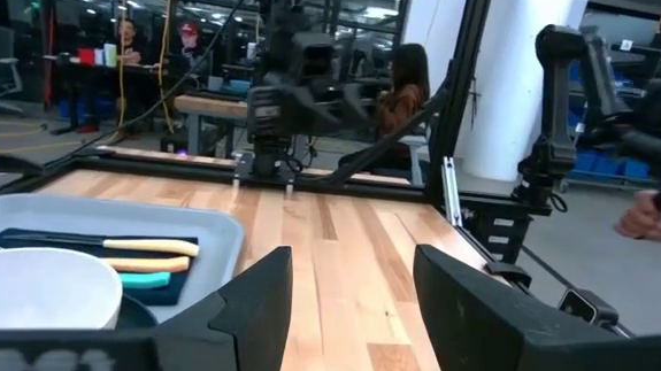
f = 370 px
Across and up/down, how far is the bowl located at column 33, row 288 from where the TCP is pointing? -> Left 0.231 metres / down 0.105 metres
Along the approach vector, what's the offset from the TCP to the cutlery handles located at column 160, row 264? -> ~0.265 metres
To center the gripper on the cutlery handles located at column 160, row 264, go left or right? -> Left
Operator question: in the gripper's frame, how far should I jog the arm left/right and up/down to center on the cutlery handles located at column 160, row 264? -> Left 0.192 metres / down 0.155 metres
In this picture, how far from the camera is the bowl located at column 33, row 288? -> ~0.280 metres
